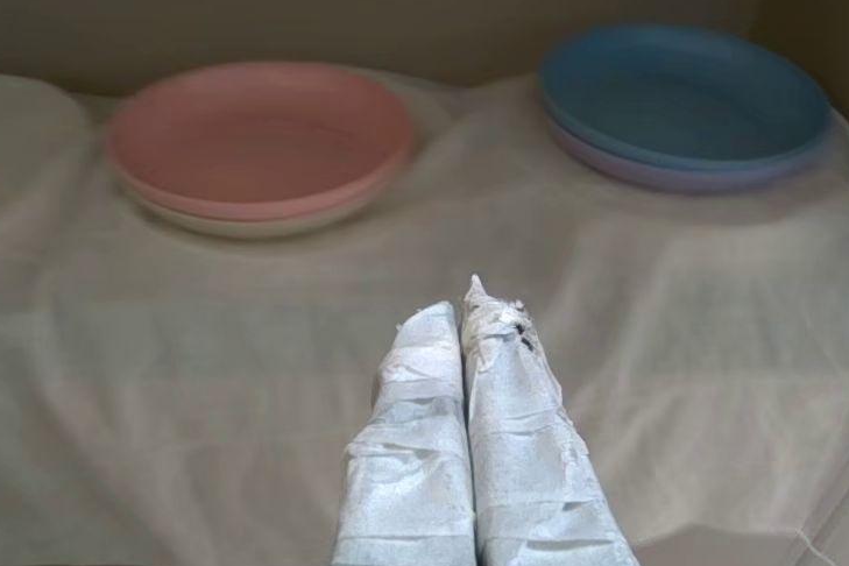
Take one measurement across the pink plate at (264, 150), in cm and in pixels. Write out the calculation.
Physical span ≈ 18.5 cm
Edge pixels: (108, 150), (415, 150)
Span in the image = 415 − 108 = 307 px
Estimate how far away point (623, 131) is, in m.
0.49
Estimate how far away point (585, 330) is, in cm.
43.3
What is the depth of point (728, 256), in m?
0.43
